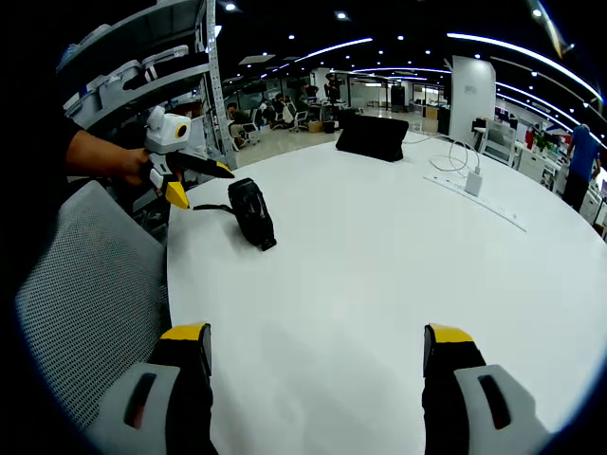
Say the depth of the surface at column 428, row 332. 90 millimeters
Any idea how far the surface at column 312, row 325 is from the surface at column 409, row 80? 7131 millimeters
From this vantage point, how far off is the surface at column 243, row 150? 3927 millimeters
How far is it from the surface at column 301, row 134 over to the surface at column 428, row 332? 5034 millimeters
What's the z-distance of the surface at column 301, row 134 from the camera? 4472 millimeters
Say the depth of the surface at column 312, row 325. 187 millimeters
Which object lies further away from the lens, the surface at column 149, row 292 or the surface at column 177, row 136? The surface at column 177, row 136
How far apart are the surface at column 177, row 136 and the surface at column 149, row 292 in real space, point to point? 261 millimeters
